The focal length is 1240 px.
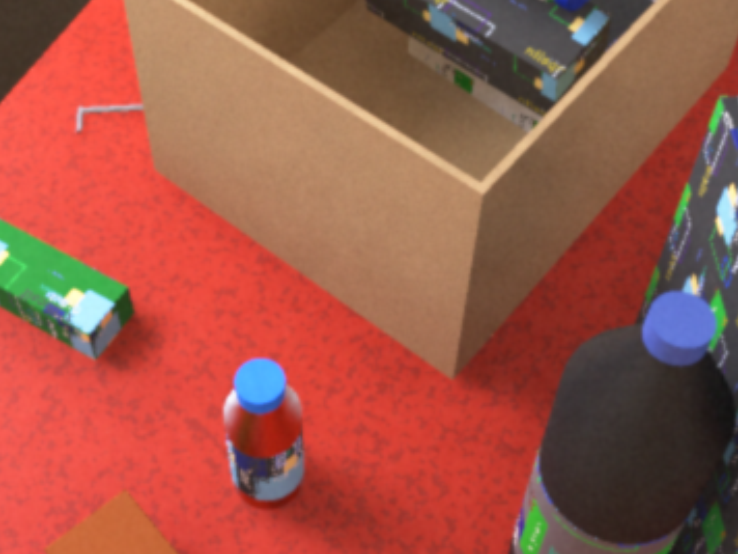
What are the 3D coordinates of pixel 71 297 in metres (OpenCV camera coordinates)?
(-0.213, 0.015, 0.888)

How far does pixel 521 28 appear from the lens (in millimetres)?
909

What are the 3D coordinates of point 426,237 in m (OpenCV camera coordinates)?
(0.036, -0.025, 0.791)

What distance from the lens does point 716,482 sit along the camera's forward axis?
710 mm

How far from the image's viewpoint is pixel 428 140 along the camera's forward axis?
1.02 meters

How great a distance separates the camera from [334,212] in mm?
848

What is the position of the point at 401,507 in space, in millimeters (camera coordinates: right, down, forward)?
(21, 154, 846)

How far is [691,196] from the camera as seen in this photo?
72.2 centimetres

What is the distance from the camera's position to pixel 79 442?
0.86 meters

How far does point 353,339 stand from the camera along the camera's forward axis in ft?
3.01

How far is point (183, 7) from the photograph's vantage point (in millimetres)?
797

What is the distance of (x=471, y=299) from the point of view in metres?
0.82
